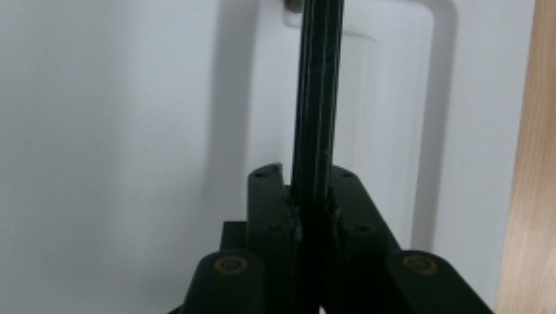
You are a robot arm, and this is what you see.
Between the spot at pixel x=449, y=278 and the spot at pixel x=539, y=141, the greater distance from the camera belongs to the spot at pixel x=539, y=141.
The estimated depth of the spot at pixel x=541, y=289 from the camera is 35.8 centimetres.
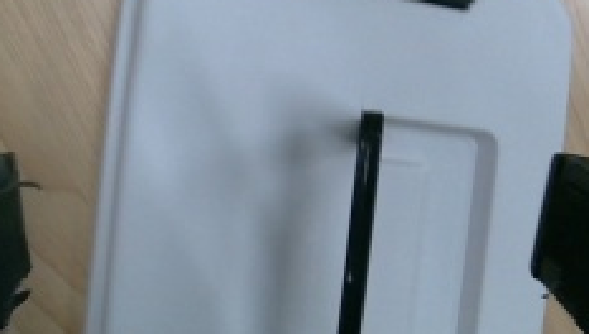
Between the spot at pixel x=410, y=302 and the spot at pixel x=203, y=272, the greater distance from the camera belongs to the spot at pixel x=410, y=302.
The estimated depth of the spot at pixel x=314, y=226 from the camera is 19.6 centimetres.
